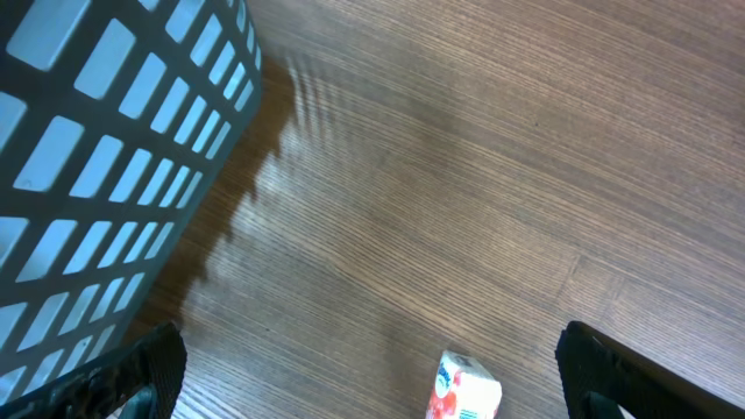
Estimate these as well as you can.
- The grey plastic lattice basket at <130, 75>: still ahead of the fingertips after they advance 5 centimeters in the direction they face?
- yes
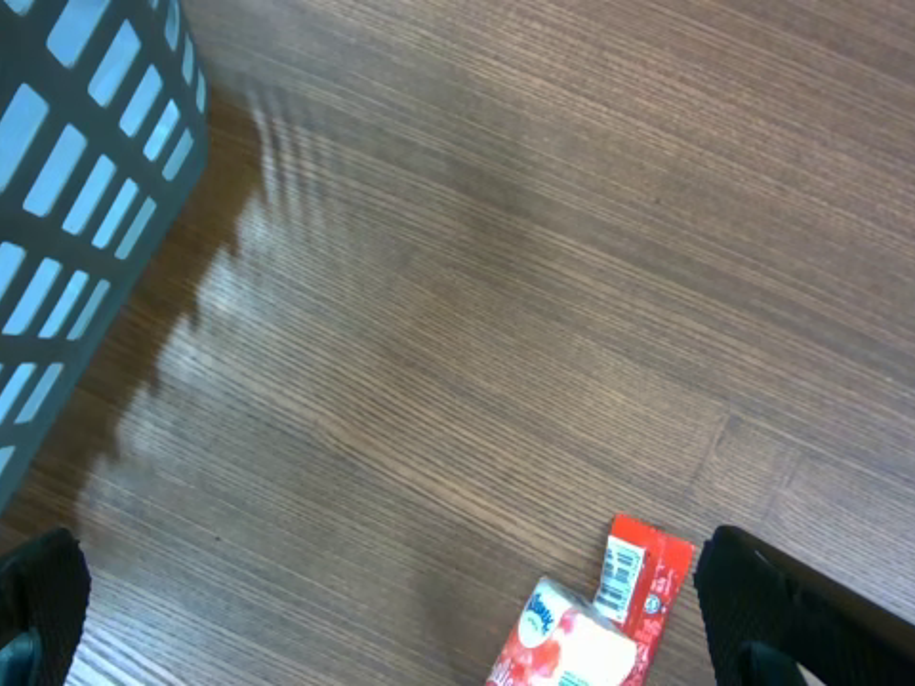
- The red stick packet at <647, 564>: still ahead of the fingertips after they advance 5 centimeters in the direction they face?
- yes
